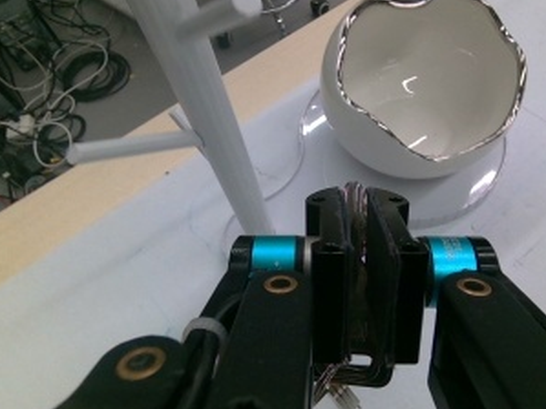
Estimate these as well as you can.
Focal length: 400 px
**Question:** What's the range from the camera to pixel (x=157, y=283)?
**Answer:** About 11.8 in.

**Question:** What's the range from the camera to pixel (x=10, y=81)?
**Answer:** About 55.5 in.

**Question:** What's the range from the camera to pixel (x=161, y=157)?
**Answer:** About 14.8 in.

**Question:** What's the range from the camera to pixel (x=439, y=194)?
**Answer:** About 11.2 in.

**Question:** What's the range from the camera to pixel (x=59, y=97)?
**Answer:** About 54.4 in.

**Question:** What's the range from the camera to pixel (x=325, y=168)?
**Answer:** About 12.2 in.

